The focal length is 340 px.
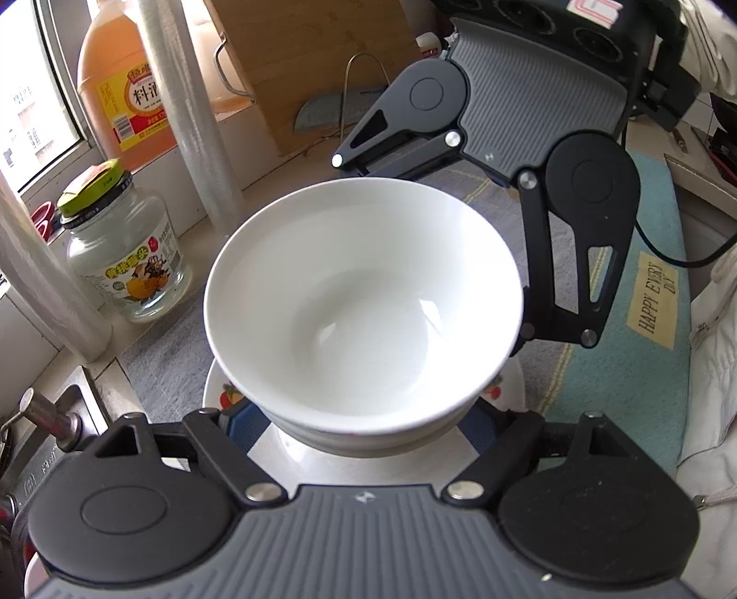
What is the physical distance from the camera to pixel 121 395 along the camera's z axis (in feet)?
0.82

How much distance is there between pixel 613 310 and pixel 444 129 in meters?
0.22

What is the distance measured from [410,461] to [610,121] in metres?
0.19

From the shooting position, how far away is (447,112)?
133mm

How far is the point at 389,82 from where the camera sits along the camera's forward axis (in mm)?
450

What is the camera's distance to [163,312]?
0.31 metres

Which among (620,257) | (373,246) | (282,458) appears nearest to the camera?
(620,257)

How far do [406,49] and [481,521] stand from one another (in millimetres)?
632

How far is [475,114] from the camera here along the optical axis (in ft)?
0.41

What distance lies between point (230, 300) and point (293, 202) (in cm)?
5.3

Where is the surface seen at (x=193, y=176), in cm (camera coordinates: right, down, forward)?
(-18.7, -14.3, 32.1)

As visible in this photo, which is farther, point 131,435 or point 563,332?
point 563,332

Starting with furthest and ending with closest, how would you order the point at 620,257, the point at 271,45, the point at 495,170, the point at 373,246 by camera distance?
the point at 271,45 > the point at 373,246 > the point at 495,170 > the point at 620,257

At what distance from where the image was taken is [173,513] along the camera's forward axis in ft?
0.16

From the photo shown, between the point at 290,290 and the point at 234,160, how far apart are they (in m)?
0.36

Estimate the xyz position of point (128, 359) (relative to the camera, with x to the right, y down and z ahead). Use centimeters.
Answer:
(-23.2, 4.9, 27.7)

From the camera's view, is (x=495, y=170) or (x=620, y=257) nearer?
(x=620, y=257)

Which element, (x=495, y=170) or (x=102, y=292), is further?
(x=102, y=292)

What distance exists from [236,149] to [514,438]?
462 mm

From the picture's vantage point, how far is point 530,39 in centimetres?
8.6

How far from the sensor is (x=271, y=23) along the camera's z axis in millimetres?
305

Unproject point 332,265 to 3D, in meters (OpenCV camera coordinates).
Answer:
(-0.015, -0.020, 0.154)

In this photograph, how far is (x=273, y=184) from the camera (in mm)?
447
